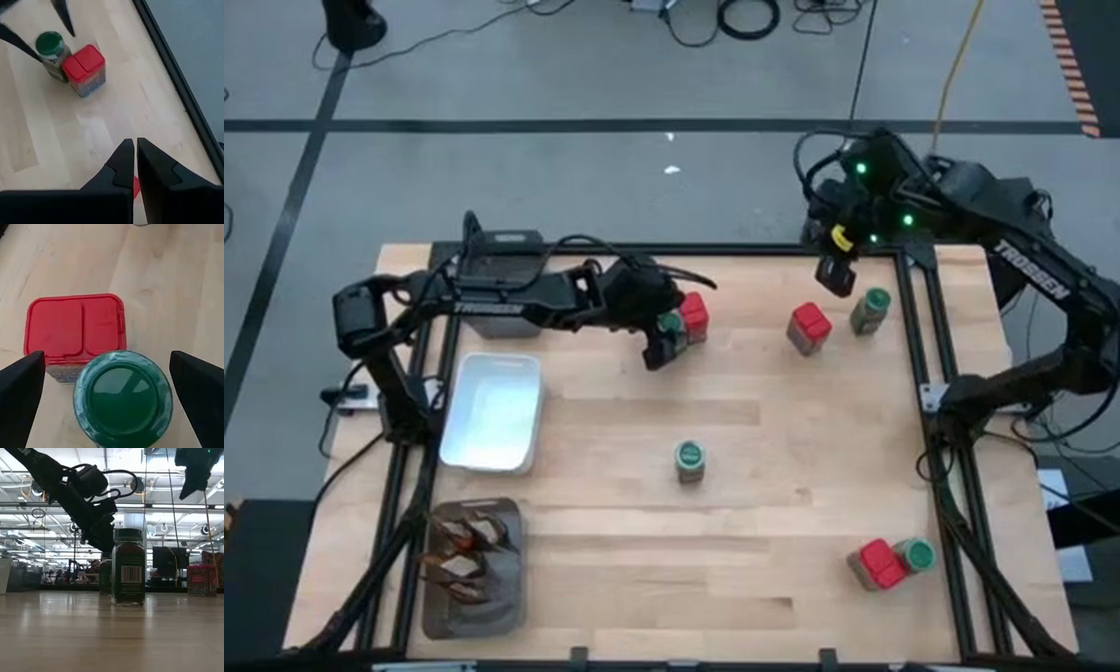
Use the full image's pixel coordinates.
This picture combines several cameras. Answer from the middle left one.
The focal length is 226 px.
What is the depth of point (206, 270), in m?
0.242
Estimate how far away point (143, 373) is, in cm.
10.1
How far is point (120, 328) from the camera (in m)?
0.141
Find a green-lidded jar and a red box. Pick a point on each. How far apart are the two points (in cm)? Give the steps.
Green-lidded jar: at (122, 398), depth ≈ 9.8 cm
Red box: at (73, 333), depth ≈ 14.1 cm
Offset in the image plane ≈ 3.6 cm
Depth offset = 14.1 - 9.8 = 4.3 cm
Straight-line distance = √(offset in the image plane² + depth offset²) = √(3.6² + 4.3²) = 5.6 cm
